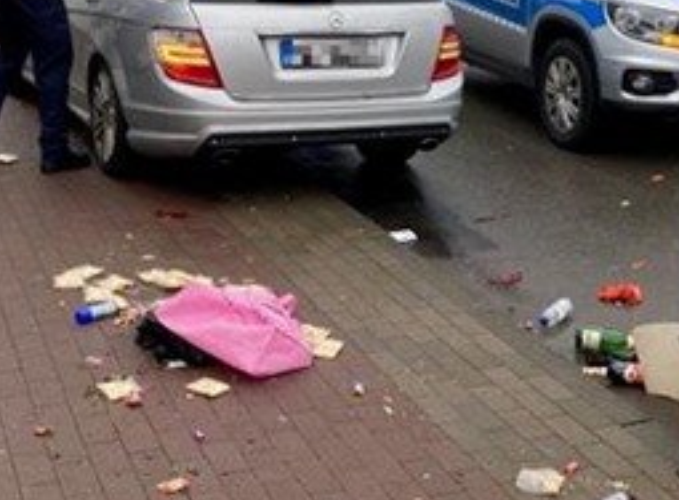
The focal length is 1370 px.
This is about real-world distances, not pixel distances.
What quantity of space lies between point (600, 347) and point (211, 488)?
2.01 m

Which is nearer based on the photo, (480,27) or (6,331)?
(6,331)

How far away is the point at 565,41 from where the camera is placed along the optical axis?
29.9 ft

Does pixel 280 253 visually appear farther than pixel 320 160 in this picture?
No

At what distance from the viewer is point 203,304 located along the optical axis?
5542 millimetres

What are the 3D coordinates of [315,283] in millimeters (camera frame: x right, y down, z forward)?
(-110, 152, 6315)

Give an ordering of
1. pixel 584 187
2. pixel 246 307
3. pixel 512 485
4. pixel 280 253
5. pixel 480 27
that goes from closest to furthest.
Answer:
pixel 512 485, pixel 246 307, pixel 280 253, pixel 584 187, pixel 480 27

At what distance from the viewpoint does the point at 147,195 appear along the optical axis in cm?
777

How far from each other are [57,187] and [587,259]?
9.95ft

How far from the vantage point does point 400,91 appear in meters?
7.63

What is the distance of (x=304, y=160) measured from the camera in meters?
8.93

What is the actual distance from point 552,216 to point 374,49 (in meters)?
1.40

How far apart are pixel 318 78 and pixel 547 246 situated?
5.00ft

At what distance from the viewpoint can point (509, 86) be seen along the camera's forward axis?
38.2 ft

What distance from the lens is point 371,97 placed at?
7.56m

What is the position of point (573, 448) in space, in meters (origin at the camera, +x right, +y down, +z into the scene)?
(0.79, 0.67, 4.65)

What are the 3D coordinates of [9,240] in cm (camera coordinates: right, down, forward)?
(-164, -5, 685)

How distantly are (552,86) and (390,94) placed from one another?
2119 mm

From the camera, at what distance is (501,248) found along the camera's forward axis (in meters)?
7.28

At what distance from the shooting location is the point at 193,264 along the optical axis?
6557mm

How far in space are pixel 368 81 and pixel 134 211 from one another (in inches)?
57.5

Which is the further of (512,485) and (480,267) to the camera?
(480,267)

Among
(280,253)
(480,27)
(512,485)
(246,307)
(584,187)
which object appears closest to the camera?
(512,485)
